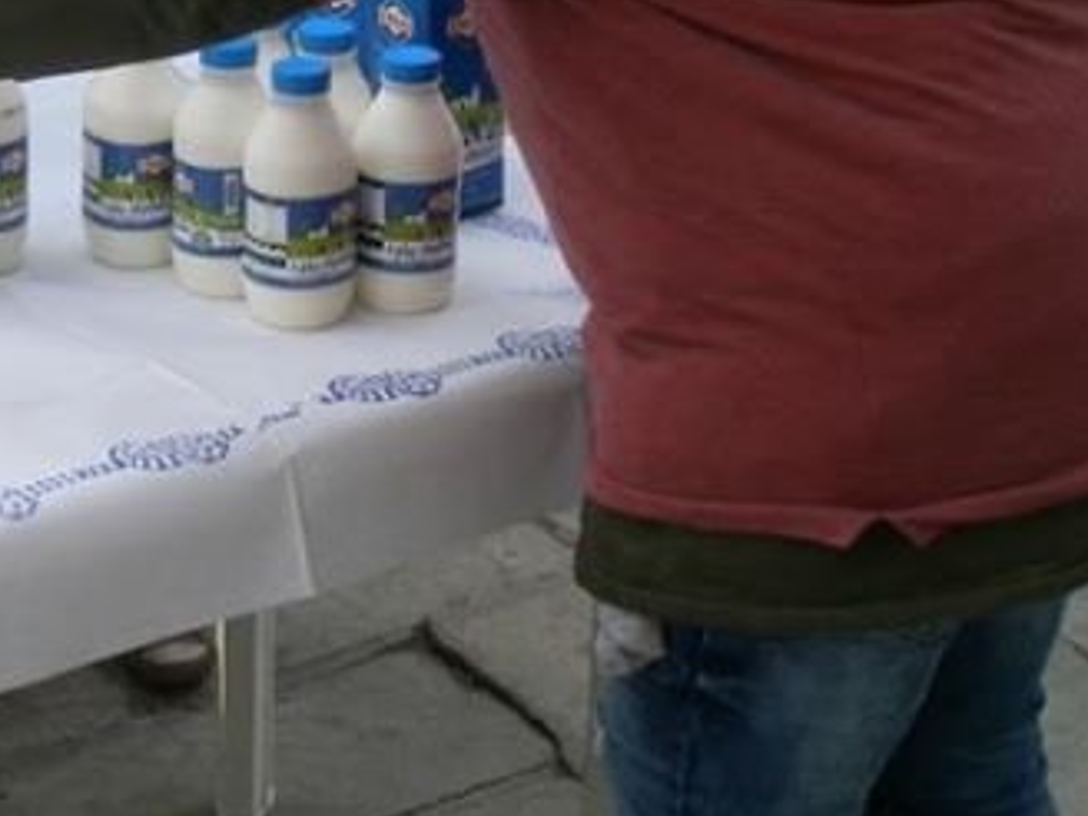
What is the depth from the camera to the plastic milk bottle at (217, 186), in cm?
237.3
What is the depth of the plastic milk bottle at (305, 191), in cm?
229.3
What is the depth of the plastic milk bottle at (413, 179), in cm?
233.0
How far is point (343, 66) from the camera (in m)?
2.41
